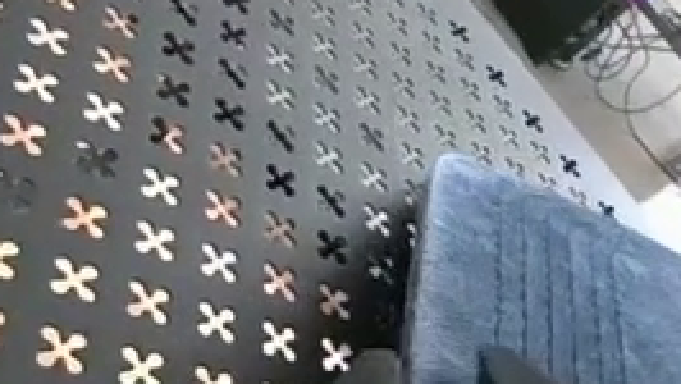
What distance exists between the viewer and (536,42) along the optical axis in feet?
8.87

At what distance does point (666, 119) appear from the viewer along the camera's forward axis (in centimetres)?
287.5

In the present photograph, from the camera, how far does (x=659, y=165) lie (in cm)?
263.7

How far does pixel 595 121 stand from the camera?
8.418 ft

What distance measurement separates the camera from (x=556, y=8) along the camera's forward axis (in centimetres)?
266.0

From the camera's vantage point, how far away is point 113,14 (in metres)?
0.14

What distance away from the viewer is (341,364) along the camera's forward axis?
127mm
